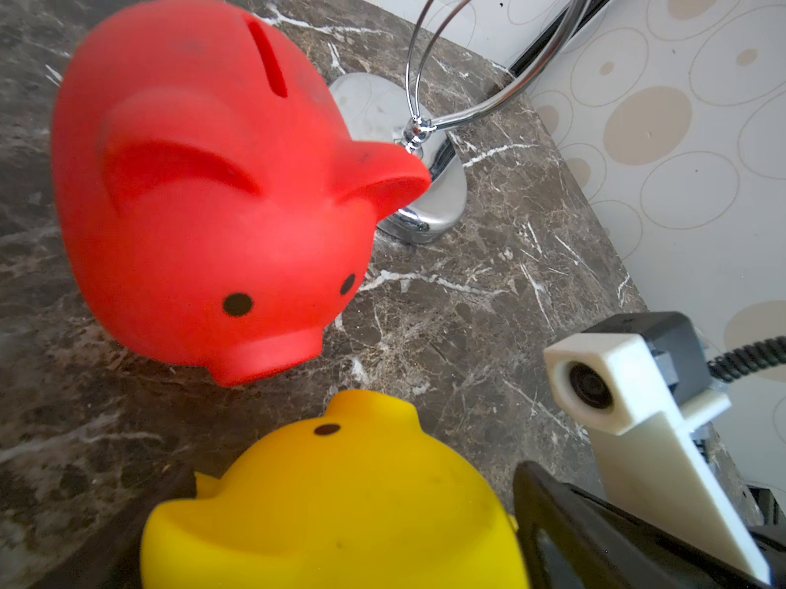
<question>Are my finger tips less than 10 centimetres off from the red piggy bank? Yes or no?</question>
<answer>Yes.</answer>
